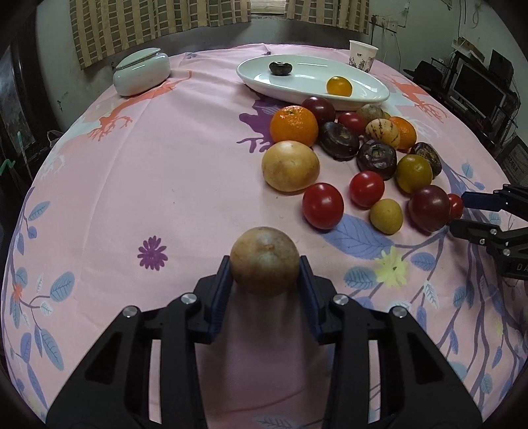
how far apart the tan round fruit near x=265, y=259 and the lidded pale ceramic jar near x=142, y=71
approximately 43 cm
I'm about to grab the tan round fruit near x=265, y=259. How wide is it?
approximately 4 cm
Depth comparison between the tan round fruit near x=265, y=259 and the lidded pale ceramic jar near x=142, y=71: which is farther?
the lidded pale ceramic jar
